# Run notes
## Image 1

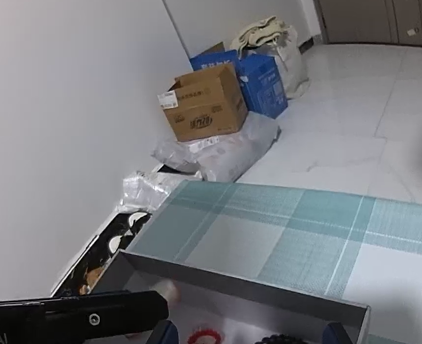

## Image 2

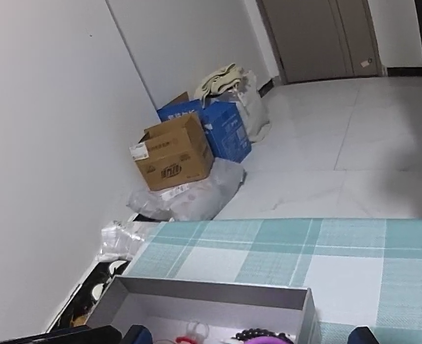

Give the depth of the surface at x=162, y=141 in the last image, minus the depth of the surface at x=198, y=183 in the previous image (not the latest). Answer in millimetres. 773 millimeters
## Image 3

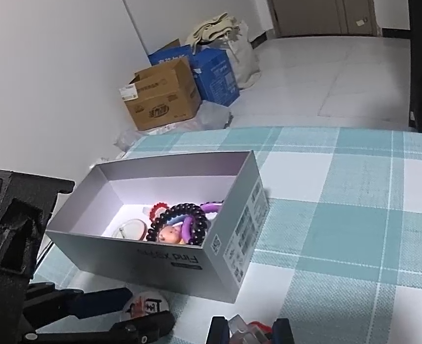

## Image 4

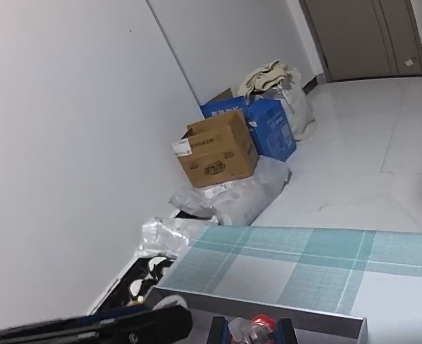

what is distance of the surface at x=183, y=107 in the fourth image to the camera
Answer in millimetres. Around 1328 millimeters
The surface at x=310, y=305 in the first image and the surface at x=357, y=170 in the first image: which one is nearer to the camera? The surface at x=310, y=305 in the first image
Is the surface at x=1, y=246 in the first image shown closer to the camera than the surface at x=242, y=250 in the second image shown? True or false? False
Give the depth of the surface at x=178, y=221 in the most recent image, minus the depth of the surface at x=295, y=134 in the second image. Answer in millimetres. -434 millimeters
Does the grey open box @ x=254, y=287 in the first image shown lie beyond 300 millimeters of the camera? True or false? False
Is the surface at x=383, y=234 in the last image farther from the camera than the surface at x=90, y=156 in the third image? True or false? False
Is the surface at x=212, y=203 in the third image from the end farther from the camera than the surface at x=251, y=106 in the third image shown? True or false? False
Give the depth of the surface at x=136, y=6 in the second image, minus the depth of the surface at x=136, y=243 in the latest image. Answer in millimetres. 190 millimeters
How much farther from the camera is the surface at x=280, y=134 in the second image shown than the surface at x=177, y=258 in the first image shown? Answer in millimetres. 1340 millimeters
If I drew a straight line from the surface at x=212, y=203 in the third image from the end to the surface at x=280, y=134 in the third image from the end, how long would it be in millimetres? Around 691 millimeters
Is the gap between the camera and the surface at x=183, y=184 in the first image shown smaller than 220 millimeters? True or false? False
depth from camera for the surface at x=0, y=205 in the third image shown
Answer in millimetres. Around 90 millimeters
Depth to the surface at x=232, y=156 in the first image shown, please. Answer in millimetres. Around 1047 millimeters
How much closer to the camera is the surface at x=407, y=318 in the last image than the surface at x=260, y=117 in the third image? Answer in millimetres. 1139 millimeters
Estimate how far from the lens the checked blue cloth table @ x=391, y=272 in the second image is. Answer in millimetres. Around 216 millimeters
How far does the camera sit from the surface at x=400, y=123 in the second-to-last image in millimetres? Around 997 millimeters
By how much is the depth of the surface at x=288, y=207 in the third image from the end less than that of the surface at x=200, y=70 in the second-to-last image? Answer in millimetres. 258 millimeters
